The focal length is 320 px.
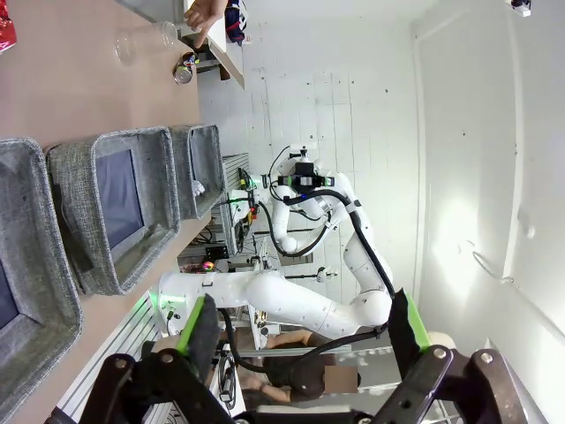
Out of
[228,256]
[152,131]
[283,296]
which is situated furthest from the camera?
[228,256]

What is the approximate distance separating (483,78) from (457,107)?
50.8cm

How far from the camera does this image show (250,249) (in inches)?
96.81

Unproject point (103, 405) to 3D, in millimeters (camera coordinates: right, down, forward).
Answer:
(-54, 56, 73)

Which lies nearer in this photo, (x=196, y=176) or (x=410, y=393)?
(x=410, y=393)

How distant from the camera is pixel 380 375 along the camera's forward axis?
3.252m

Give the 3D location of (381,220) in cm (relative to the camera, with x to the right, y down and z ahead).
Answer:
(114.5, 3.7, 368.2)

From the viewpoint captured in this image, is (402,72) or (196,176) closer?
(196,176)

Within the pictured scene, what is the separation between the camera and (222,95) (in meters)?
3.312

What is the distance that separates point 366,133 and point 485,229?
172.4cm

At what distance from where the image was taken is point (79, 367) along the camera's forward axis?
0.359 m

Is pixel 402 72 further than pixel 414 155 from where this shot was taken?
No

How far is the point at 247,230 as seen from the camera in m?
2.305

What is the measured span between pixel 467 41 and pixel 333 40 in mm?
1528

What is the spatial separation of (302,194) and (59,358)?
28.94 inches

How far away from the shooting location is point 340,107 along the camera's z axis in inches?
130.79

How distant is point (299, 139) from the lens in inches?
135.08

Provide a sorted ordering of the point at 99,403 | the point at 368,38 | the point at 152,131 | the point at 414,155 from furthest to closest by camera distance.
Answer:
the point at 414,155, the point at 368,38, the point at 152,131, the point at 99,403

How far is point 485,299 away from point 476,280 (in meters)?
0.211

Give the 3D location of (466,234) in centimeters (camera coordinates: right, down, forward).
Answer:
(160.1, 15.2, 251.8)

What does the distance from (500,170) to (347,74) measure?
1968mm

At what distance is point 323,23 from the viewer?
3.039 metres

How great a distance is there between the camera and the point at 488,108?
1952mm
